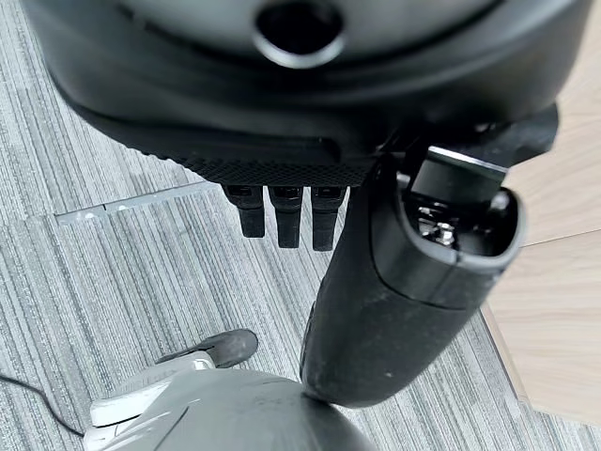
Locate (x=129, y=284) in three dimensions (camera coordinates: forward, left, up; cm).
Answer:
(47.6, 30.7, -7.8)

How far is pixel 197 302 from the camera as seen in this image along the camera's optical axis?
19.88 inches

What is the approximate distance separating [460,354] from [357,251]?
69.7 cm

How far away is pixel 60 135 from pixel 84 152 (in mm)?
45

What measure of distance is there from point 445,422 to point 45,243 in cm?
81.1

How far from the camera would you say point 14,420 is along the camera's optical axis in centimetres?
40.6

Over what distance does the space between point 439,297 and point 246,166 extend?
55 mm

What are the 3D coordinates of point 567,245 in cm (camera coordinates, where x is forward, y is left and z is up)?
(46.1, -41.3, -1.4)

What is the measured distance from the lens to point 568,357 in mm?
525

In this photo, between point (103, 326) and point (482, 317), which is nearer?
point (103, 326)

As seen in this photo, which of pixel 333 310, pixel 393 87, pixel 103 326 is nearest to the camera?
pixel 393 87

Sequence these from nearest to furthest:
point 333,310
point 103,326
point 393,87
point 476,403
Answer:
1. point 393,87
2. point 333,310
3. point 103,326
4. point 476,403

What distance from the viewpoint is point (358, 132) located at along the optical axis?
54 mm

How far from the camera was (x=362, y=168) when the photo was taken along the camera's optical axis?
69 mm

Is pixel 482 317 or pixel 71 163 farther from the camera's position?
pixel 482 317

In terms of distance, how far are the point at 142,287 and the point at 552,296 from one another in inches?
28.27

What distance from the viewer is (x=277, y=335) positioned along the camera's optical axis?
0.542 metres

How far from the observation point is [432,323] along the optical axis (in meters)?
0.066

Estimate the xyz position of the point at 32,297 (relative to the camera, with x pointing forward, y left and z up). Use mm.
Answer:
(434, 431, -92)

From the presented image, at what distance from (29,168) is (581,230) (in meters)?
0.879

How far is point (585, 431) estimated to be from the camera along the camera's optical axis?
75.0 centimetres

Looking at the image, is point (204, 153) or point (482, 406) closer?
point (204, 153)

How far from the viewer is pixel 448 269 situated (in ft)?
0.182
